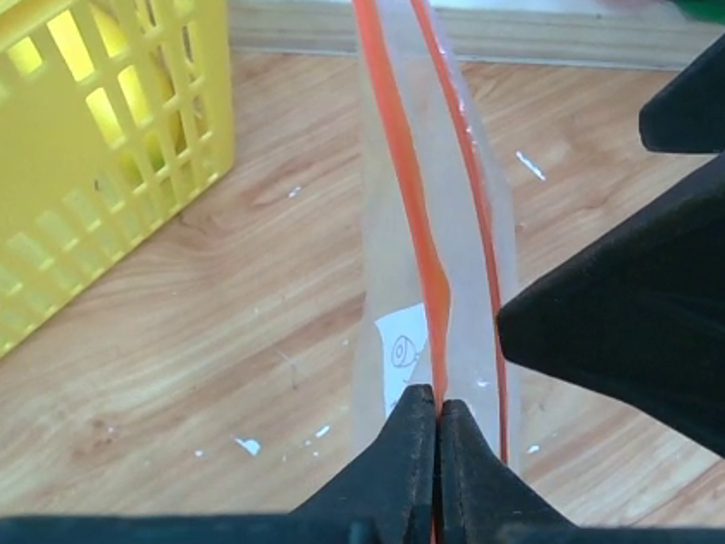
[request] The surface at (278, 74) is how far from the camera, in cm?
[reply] About 46.6 cm.
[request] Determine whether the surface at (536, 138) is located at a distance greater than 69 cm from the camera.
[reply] nope
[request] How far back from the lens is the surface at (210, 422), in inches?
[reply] Depth: 15.4 in.
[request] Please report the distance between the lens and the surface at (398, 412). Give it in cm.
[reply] Somewhere near 12.8 cm.
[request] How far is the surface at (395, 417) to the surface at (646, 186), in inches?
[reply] It's about 15.0 in.
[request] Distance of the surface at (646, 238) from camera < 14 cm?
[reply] yep
